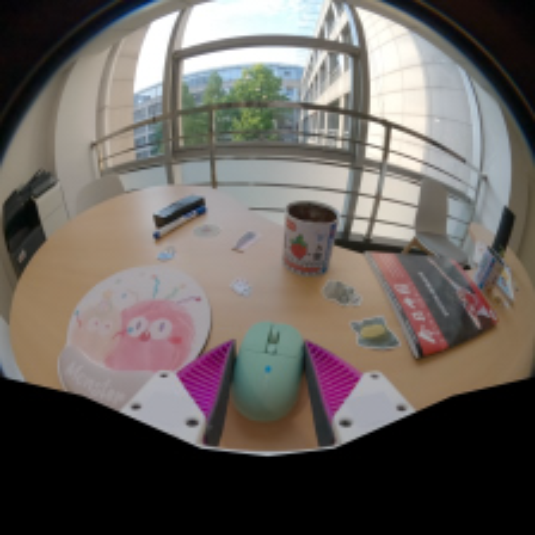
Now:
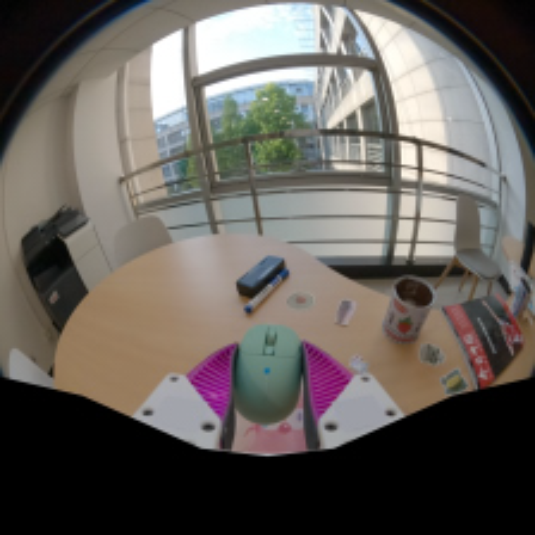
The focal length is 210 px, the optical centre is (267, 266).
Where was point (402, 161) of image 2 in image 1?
[368, 139]
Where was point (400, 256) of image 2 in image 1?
[357, 233]
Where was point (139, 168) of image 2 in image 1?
[111, 133]
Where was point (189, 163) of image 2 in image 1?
[157, 129]
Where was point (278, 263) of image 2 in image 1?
[196, 200]
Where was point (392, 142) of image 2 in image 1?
[360, 120]
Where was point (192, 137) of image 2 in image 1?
[163, 104]
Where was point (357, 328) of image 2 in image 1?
[253, 255]
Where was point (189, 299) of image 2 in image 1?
[116, 233]
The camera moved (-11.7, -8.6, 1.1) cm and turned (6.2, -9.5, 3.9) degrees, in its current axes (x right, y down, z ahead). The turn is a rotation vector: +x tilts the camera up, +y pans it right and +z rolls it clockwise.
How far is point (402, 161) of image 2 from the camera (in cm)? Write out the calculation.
Same point in image 1: (368, 139)
Lens distortion: too large to triangulate
Depth by eye ≈ 116.1 cm
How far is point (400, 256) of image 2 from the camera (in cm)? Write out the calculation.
Same point in image 1: (357, 233)
Lens distortion: too large to triangulate
Depth by eye ≈ 156.9 cm
